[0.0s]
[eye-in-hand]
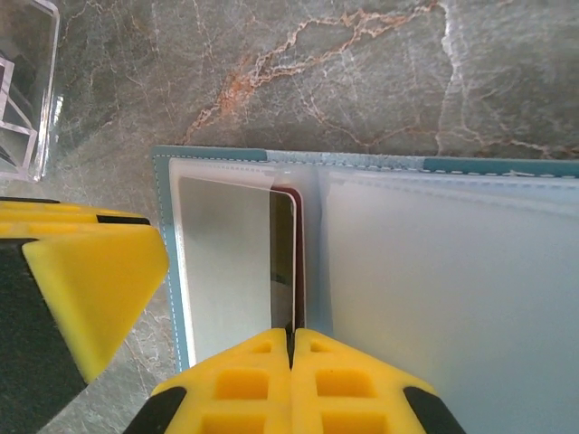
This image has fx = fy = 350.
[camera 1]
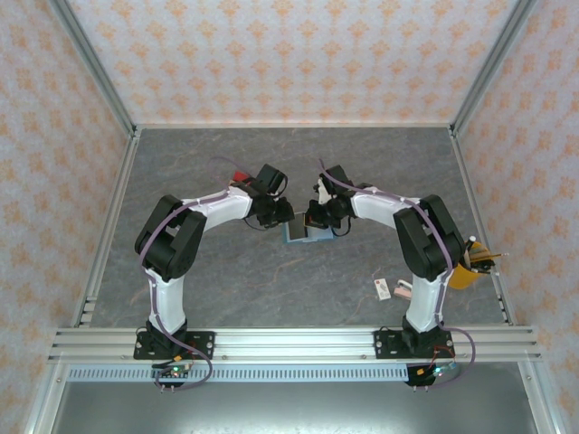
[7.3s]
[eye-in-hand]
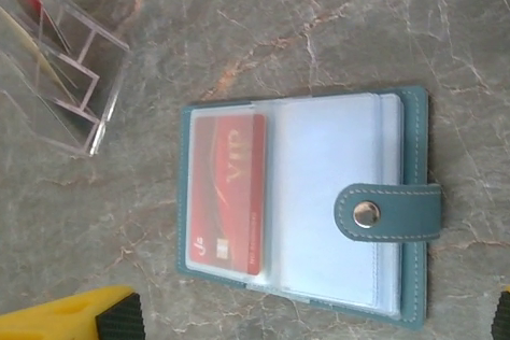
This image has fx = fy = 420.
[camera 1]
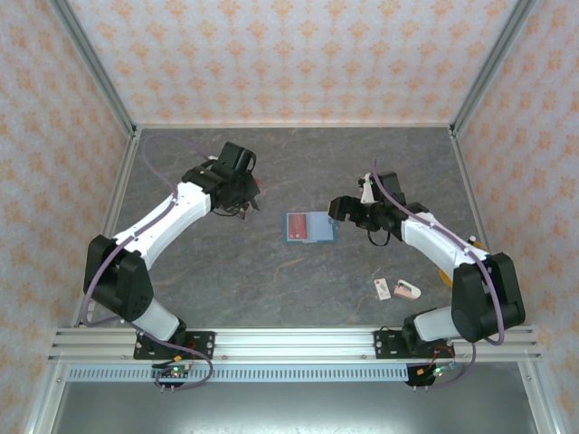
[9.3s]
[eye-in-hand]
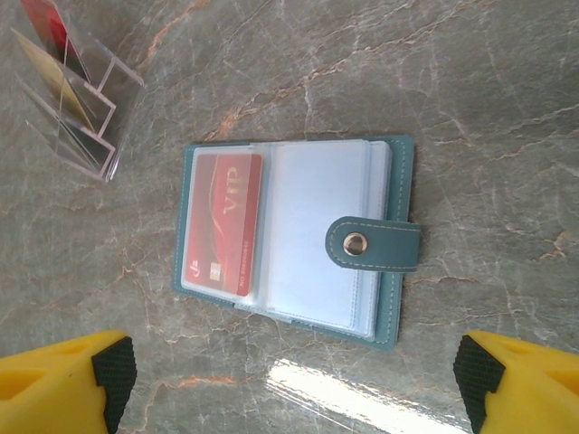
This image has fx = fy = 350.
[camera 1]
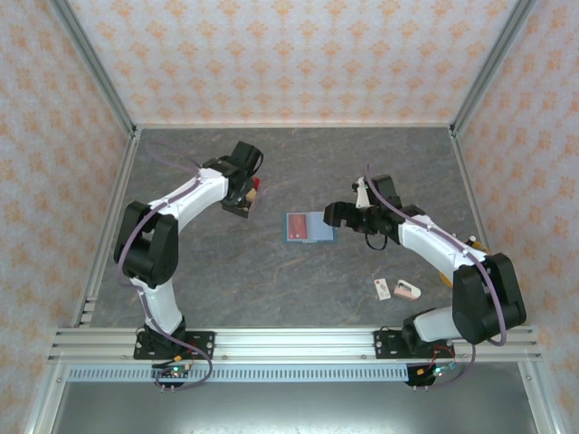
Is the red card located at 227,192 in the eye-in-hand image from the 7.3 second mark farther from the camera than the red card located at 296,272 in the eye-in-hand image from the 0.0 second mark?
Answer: yes
